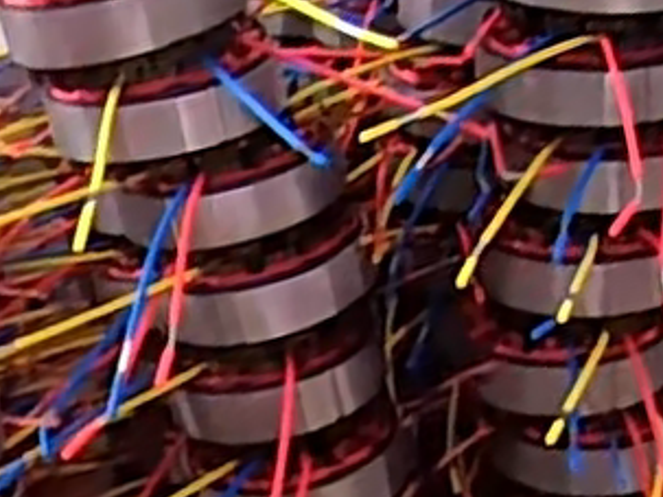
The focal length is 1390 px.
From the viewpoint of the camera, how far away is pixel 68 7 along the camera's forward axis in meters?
0.471

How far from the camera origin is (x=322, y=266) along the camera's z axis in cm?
51.9

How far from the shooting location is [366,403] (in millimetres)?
541

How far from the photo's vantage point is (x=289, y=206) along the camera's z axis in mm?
517

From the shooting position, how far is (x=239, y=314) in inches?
20.48

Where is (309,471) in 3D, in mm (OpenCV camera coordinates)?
(-8, 83, 521)

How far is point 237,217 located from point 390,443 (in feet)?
0.352

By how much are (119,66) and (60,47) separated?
0.070 feet

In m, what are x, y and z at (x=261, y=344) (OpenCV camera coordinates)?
(-0.026, 0.035, 0.517)

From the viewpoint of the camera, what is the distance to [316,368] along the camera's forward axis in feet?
1.694

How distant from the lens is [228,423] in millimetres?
531

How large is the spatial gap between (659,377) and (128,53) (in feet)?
0.796

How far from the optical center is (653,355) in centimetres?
54.8

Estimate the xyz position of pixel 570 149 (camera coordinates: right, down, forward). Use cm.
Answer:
(8.7, -3.6, 50.6)

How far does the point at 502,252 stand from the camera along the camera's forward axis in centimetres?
53.2
